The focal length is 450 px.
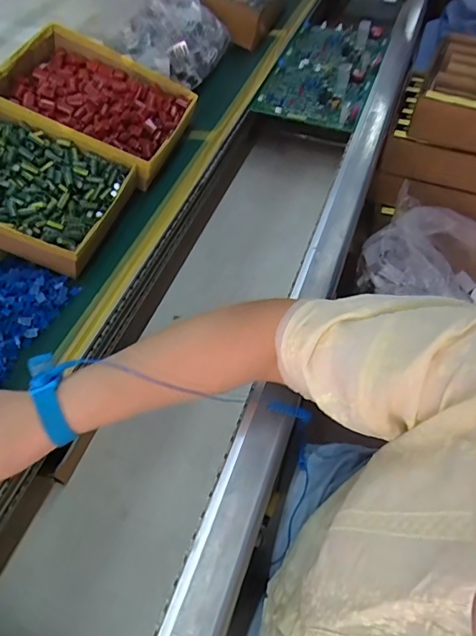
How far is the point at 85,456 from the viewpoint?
53.1cm

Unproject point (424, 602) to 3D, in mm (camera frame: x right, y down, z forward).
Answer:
(97, 148, 235)

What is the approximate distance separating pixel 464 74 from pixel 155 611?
93.3 centimetres

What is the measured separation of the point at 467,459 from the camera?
258 millimetres

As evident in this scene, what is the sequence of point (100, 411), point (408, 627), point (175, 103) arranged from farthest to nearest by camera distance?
point (175, 103) → point (100, 411) → point (408, 627)

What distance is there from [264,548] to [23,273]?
445 millimetres

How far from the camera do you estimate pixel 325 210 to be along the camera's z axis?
0.62 m

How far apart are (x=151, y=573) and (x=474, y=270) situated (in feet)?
2.40

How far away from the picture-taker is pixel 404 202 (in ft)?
2.49

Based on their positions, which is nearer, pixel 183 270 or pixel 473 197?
pixel 183 270

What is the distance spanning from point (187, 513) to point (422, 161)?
685 millimetres

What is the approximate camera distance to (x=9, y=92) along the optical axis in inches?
24.58

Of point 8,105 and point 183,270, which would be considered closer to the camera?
point 8,105

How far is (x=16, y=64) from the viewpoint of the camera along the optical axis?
639 mm

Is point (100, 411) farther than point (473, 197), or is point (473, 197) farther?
point (473, 197)

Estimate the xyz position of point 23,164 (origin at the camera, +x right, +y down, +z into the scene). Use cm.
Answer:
(-27.4, -19.6, 57.7)

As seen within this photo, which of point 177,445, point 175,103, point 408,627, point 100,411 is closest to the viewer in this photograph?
point 408,627

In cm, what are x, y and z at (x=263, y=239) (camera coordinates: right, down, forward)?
(4.3, -13.2, 75.7)

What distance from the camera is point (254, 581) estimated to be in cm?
54.3

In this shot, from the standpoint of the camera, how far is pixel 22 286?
51.7 cm

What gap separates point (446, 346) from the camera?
0.926 ft

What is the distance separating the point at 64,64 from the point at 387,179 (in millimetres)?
582

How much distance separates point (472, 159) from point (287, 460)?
0.59m
